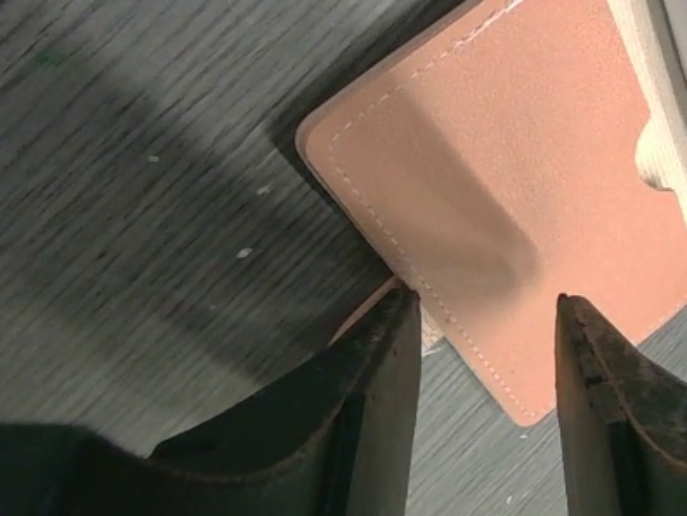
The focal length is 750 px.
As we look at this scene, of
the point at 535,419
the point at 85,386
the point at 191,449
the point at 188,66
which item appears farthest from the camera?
the point at 535,419

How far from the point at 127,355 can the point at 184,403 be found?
0.64 inches

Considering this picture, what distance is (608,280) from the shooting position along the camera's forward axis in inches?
6.39

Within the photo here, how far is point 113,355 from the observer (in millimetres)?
133

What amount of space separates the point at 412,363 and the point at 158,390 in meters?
0.044

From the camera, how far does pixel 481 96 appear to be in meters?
0.127

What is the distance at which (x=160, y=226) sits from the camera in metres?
0.124

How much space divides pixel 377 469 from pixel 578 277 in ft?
0.263

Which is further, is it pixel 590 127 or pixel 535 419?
pixel 535 419

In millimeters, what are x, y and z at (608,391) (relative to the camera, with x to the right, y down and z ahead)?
(32, 16, 87)

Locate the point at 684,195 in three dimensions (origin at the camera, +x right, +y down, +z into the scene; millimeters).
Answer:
(76, -14, 157)

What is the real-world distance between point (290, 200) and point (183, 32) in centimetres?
3.3

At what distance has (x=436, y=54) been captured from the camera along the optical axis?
0.120 m

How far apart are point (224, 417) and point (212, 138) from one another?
4.8 centimetres

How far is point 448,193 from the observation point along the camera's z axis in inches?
5.30

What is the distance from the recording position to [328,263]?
14.1 centimetres

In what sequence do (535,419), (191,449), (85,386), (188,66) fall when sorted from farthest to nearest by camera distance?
(535,419), (85,386), (188,66), (191,449)

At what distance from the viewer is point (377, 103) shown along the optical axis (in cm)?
12.1

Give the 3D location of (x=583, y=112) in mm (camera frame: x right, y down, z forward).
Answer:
(46, -28, 136)

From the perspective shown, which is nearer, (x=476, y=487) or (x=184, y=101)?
(x=184, y=101)

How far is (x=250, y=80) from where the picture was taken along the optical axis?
0.117 m

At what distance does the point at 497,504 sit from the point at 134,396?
11.3cm

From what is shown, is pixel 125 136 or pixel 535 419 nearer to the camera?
pixel 125 136
